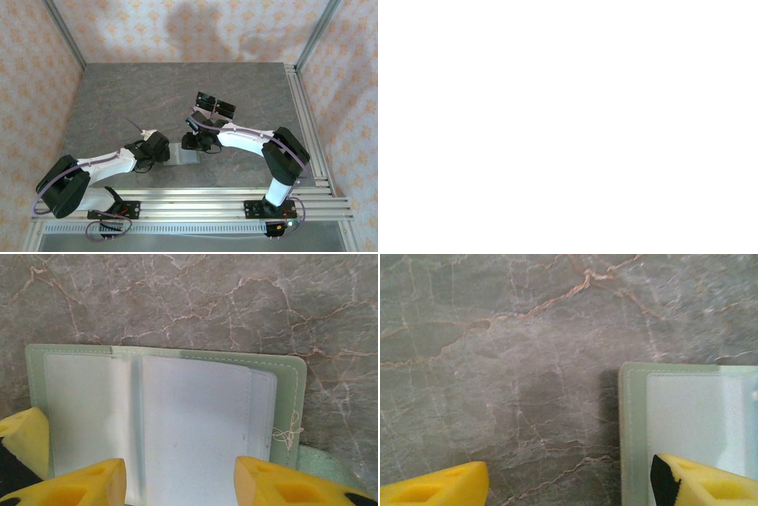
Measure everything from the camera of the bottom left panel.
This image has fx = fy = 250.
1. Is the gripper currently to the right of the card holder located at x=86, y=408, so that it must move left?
Yes.
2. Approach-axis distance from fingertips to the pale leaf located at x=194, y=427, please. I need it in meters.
About 0.038m.
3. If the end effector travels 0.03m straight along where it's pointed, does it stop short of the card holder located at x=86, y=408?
Yes.
